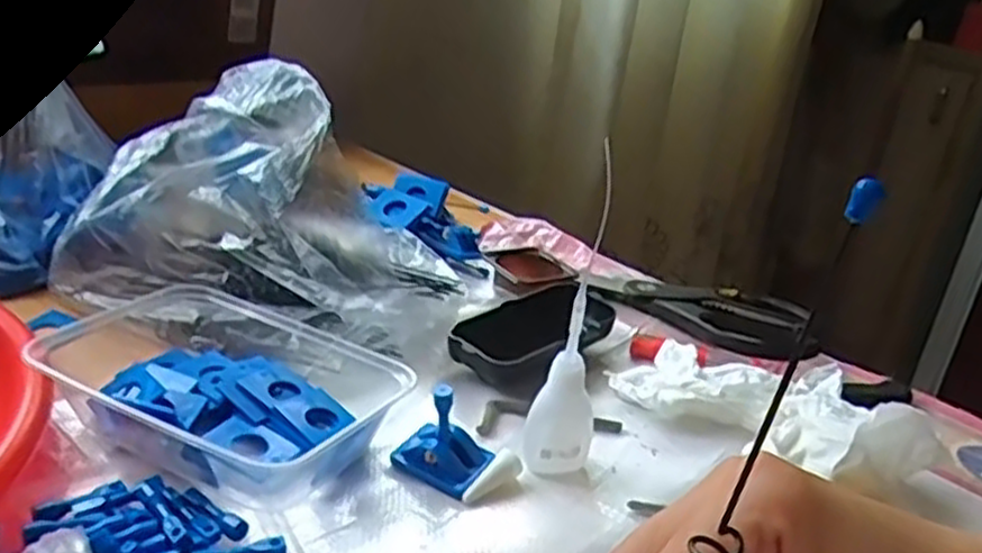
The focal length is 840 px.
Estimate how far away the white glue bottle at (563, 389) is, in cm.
40.8
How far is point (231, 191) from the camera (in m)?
0.462
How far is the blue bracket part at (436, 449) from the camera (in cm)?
41.0
